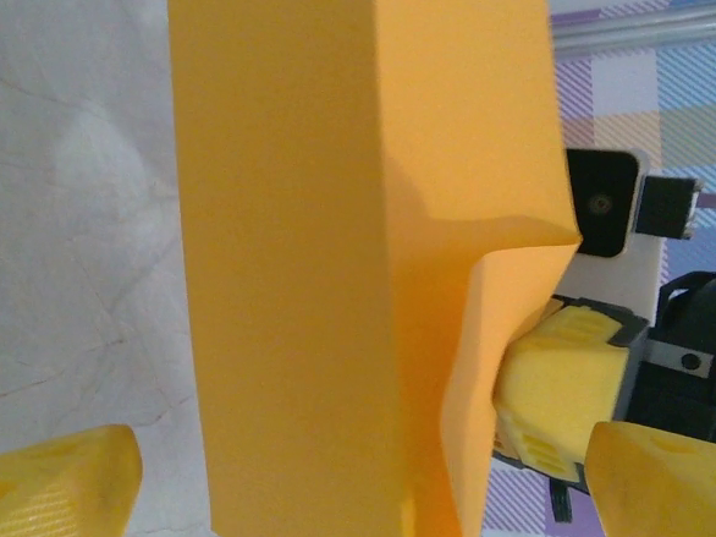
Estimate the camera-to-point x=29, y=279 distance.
around 193 millimetres
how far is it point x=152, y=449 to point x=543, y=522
around 602 millimetres
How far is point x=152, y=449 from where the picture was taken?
around 262 millimetres
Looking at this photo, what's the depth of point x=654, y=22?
around 666 millimetres
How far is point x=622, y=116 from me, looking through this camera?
around 698 millimetres
